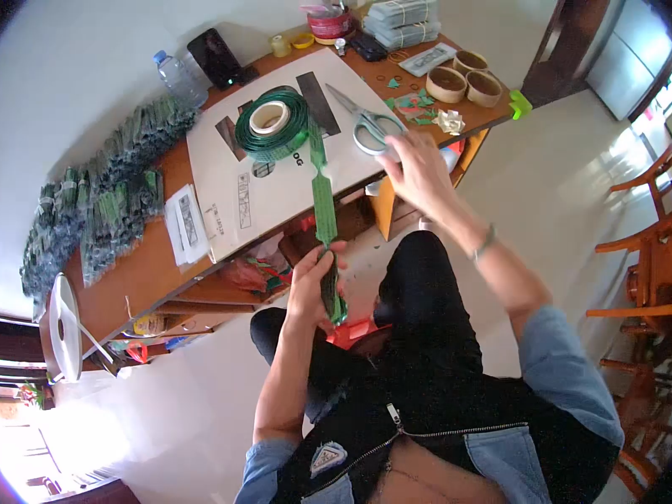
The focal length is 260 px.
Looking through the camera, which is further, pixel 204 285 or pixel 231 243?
pixel 204 285

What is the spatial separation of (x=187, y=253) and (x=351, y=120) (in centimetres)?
38.0

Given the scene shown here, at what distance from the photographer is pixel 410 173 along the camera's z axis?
11.99 inches

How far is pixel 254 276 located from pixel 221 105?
1.876 ft

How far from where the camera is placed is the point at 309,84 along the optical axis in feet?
1.504

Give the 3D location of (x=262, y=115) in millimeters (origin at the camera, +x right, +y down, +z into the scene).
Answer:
(-145, -270, 445)

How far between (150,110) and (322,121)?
17.43 inches

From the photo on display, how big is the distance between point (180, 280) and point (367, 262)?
820mm

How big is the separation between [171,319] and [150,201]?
507 millimetres

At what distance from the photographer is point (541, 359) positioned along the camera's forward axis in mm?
188

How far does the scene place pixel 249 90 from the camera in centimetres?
48.1

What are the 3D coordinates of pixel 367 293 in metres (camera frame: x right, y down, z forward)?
(0.137, 0.179, 1.105)

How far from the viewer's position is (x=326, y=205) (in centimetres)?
39.3

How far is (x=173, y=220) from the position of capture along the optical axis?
43.8cm

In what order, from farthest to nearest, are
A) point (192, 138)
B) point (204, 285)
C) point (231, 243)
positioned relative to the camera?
1. point (204, 285)
2. point (192, 138)
3. point (231, 243)

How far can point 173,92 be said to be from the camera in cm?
44.5

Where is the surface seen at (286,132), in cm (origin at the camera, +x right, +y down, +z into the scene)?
(-8.5, -20.4, 40.2)

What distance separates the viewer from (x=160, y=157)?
1.584ft

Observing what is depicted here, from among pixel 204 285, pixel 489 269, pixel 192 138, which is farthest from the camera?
pixel 204 285

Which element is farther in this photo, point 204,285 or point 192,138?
point 204,285

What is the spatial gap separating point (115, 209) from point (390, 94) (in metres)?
0.654

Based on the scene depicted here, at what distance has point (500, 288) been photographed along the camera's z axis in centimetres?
29.0
